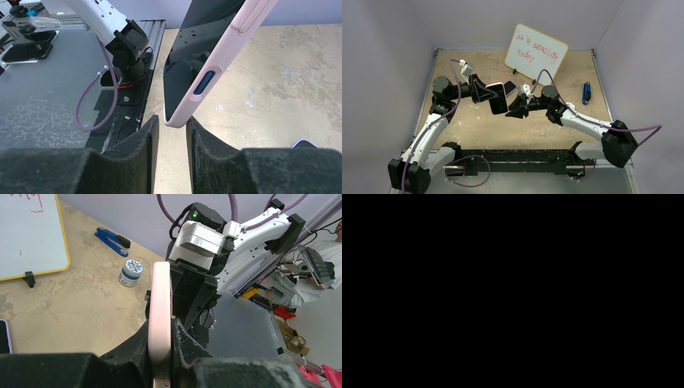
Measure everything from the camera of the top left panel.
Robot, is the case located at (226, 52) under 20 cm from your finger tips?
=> Yes
